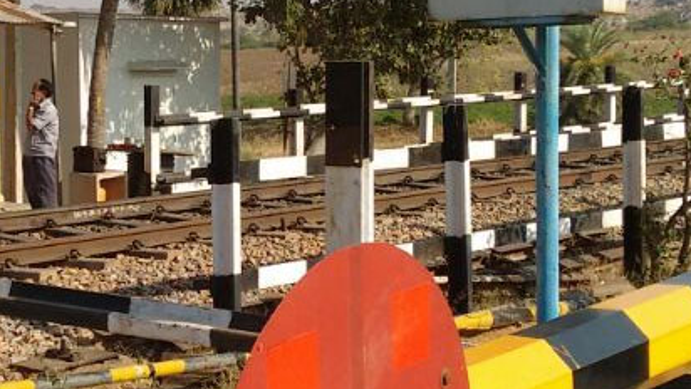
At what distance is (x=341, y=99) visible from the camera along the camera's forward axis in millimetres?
4139

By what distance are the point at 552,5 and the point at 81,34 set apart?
65.8ft

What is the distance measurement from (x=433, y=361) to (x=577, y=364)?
75 centimetres

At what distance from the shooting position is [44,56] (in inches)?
976

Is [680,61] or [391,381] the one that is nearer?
[391,381]

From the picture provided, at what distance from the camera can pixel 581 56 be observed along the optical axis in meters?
33.8

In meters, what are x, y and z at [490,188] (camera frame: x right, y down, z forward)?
(1.58, -0.06, 17.85)

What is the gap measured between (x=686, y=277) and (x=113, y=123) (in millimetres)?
23046

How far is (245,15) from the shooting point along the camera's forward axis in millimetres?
28210

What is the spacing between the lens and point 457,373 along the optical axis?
86.8 inches

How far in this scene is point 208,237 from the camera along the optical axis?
14.4 metres

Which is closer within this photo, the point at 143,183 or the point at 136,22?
the point at 143,183

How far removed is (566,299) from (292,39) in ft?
63.1

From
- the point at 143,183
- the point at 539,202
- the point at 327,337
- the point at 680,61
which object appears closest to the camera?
the point at 327,337

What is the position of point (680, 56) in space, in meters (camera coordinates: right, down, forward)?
(2.36, -0.97, 11.70)

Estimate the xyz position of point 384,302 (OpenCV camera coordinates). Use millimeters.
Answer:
(49, 134, 2003)

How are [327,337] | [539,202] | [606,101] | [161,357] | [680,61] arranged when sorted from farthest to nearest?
[606,101] > [680,61] > [161,357] > [539,202] > [327,337]

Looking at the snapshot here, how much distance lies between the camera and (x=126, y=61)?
86.4 feet

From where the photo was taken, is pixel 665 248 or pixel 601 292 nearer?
pixel 601 292

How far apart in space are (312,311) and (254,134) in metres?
31.2

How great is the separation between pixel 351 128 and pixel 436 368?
2.08 m

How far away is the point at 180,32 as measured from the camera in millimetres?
27465

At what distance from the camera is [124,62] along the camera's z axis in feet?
86.3
